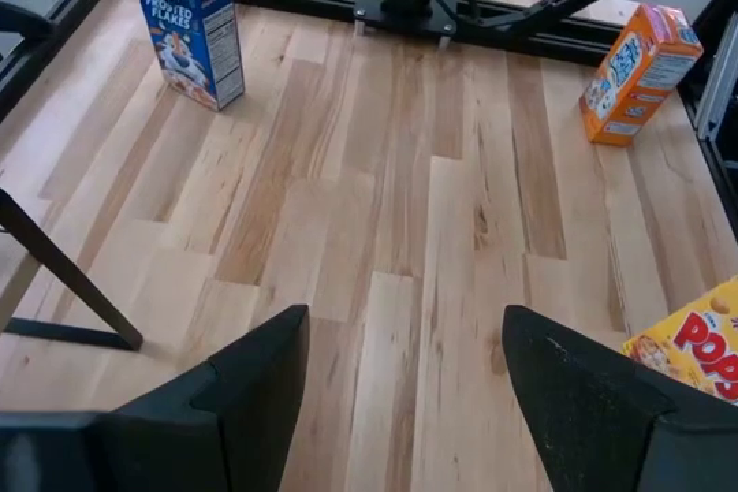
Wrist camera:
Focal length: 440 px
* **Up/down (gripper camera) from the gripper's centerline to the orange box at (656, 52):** up
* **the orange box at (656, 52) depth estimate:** 15.6 inches
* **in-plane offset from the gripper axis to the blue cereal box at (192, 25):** left 6.5 inches and up 4.2 inches
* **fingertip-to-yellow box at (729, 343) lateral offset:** right 8.4 inches
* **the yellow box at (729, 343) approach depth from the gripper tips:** 5.6 inches
